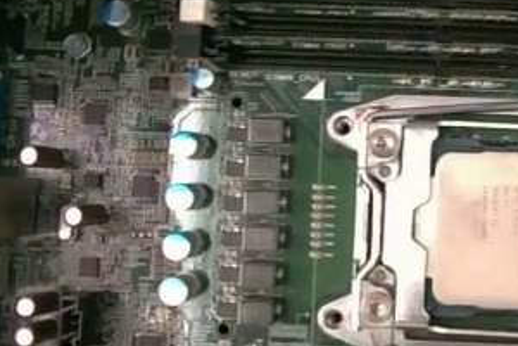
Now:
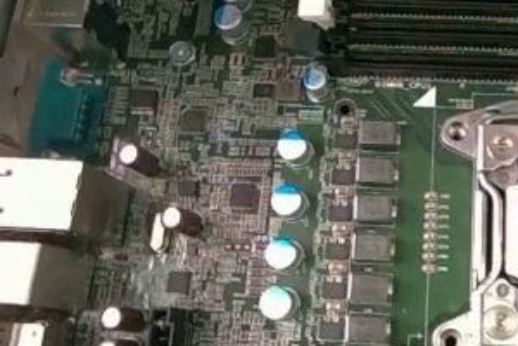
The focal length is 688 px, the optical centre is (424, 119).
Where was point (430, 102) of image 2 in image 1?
[319, 95]
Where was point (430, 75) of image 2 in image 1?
[319, 67]
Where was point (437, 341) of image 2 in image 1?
[322, 320]
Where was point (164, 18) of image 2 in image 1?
[58, 7]
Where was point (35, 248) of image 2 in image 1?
out of view
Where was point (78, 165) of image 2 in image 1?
out of view
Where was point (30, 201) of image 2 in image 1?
out of view
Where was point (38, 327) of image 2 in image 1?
out of view
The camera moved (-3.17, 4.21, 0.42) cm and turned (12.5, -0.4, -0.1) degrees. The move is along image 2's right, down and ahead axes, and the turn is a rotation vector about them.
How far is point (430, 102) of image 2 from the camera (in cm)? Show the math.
Match in image 1: (319, 95)
Lens distortion: small
With the camera's turn undone = (319, 95) rotated by (-12.5, 0.4, 0.1) degrees = (322, 246)
Disparity in y = 246 - 102 = 144 px
Pixels from centre = 246 - 119 = 127 px
Depth = (focal length · move down - pixels from centre · move ahead) / disparity = (688 · 4.21 - 127 · 0.42) / 144 = (2896.48 - 53.34) / 144 = 2843.14 / 144 = 19.7 cm
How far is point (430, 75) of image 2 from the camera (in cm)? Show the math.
Match in image 1: (319, 67)
Lens distortion: small
With the camera's turn undone = (319, 67) rotated by (-12.5, 0.4, 0.1) degrees = (323, 218)
Disparity in y = 218 - 75 = 143 px
Pixels from centre = 218 - 119 = 99 px
Depth = (focal length · move down - pixels from centre · move ahead) / disparity = (688 · 4.21 - 99 · 0.42) / 143 = (2896.48 - 41.58) / 143 = 2854.9 / 143 = 20.0 cm
